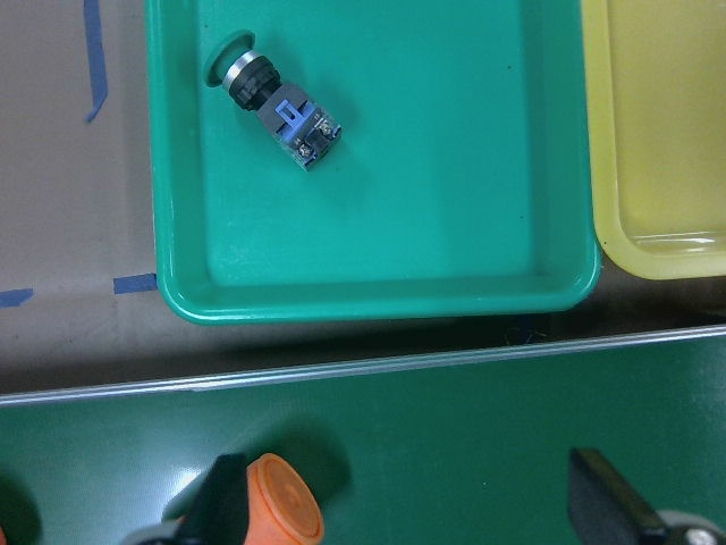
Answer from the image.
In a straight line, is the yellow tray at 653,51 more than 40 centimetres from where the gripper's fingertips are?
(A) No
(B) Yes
A
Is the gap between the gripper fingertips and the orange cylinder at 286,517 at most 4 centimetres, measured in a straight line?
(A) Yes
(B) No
B
